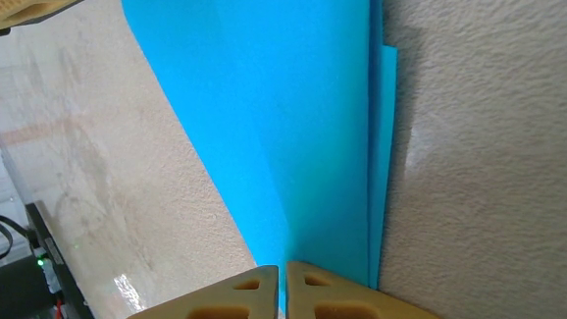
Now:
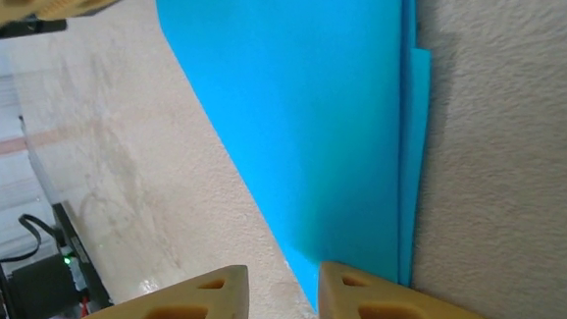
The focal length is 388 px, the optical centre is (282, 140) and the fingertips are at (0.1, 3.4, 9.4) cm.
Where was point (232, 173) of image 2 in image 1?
[201, 171]
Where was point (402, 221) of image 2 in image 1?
[371, 221]
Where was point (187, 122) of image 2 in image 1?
[156, 118]
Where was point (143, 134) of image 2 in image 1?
[113, 132]
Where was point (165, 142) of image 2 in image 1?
[134, 140]
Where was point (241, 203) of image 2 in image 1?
[211, 203]
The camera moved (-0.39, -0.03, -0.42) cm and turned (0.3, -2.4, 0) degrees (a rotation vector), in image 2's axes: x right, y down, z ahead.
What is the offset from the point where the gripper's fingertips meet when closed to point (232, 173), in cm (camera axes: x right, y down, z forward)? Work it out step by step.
Match in image 1: (201, 171)
Lens distortion: small
With the camera's turn undone = (201, 171) rotated by (-0.3, 2.4, 0) degrees = (218, 173)
Shift in x = 218 - 232 = -14 px
Pixels from centre = 218 - 282 = -64 px
Depth = (focal length * move right - pixels from centre * move ahead) / shift = (388 * (-0.39) - (-64) * (-0.42)) / (-14) = (-151.32 - 26.88) / (-14) = -178.2 / (-14) = 12.7 cm
Right of the camera = (x - centre x) * depth / focal length = (232 - 282) * 12.7 / 388 = -1.6 cm
Down from the camera = (y - centre y) * depth / focal length = (173 - 140) * 12.7 / 388 = 1.1 cm
Offset = (right, down, depth) - fingertips = (-1.6, 1.1, 12.7) - (0.1, 3.4, 9.4) = (-1.7, -2.3, 3.3) cm
Between the fingers? no
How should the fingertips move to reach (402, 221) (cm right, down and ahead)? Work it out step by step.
Match in image 1: (371, 221)
Lens distortion: small
With the camera's turn undone = (371, 221) rotated by (-0.3, 2.4, 0) degrees = (388, 224)
Shift in x = 388 - 402 = -14 px
Pixels from centre = 388 - 282 = 106 px
Depth = (focal length * move right - pixels from centre * move ahead) / shift = (388 * (-0.39) - 106 * (-0.42)) / (-14) = (-151.32 - (-44.52)) / (-14) = -106.8 / (-14) = 7.6 cm
Right of the camera = (x - centre x) * depth / focal length = (402 - 282) * 7.6 / 388 = 2.4 cm
Down from the camera = (y - centre y) * depth / focal length = (221 - 140) * 7.6 / 388 = 1.6 cm
Offset = (right, down, depth) - fingertips = (2.4, 1.6, 7.6) - (0.1, 3.4, 9.4) = (2.3, -1.8, -1.8) cm
Between the fingers? no
